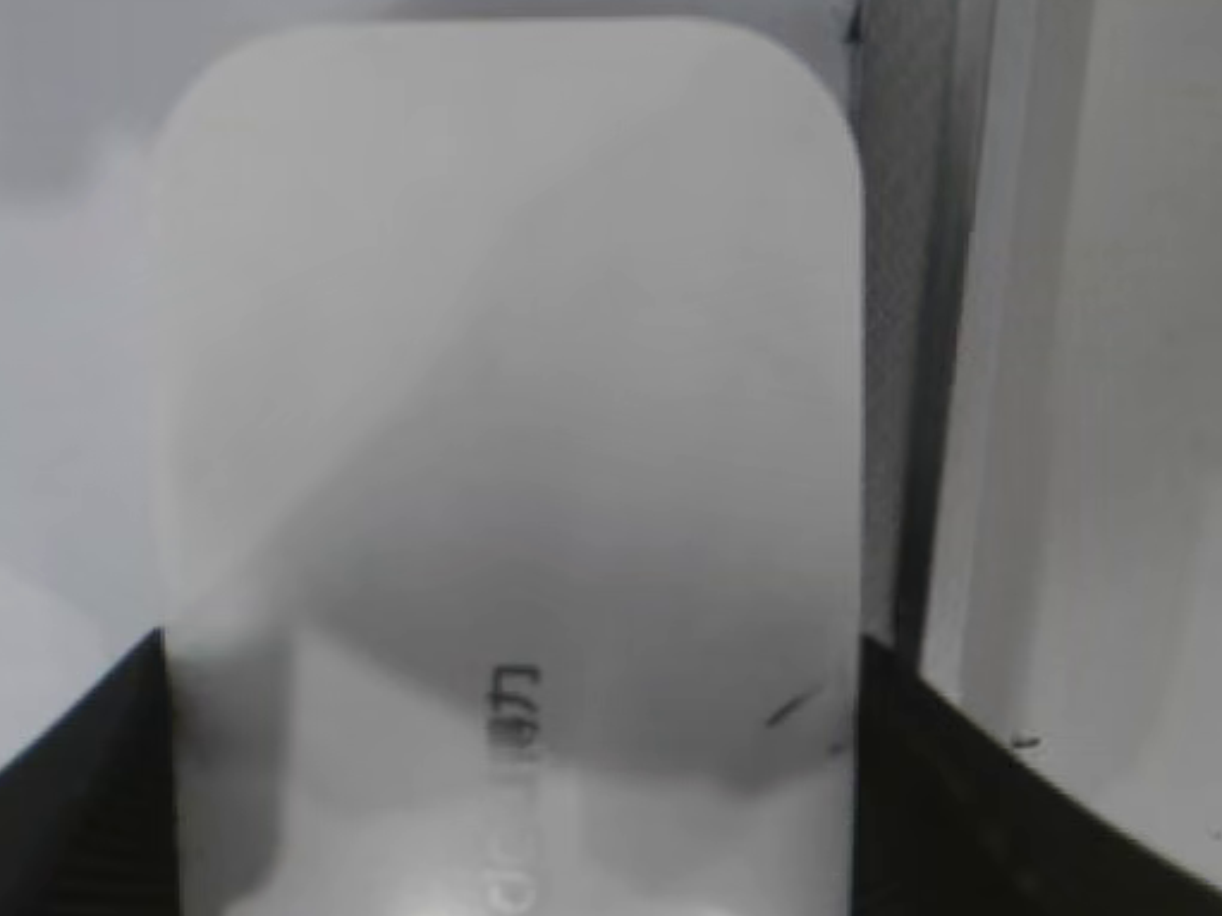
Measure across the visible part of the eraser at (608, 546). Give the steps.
Physical span ≈ 5.9 cm
Opposite edges: (174, 551), (858, 544)
Span in pixels = √((858 - 174)² + (551 - 544)²) = 684 px
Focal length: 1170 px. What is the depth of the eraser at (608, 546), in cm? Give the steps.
Depth = focal length · physical span / span in pixels = 1170 · 5.9 / 684 = 10.1 cm
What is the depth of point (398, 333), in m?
0.100
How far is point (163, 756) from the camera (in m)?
0.100
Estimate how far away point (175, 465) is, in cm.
10.1
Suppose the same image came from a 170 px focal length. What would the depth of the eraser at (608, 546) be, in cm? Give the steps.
Depth = focal length · physical span / span in pixels = 170 · 5.9 / 684 = 1.5 cm
